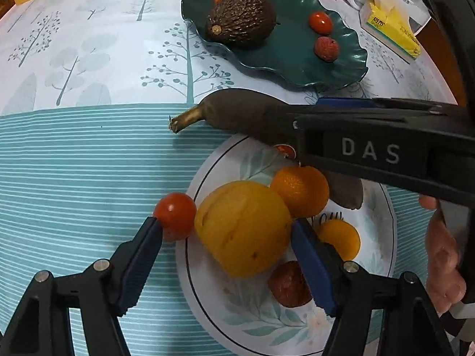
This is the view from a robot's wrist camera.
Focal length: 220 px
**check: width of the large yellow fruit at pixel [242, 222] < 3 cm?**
Nope.

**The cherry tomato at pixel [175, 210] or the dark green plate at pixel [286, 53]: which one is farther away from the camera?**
The dark green plate.

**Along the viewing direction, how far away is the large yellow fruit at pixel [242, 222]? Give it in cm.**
About 10.1 cm.

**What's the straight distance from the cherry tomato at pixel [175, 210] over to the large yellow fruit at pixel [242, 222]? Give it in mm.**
About 42 mm.

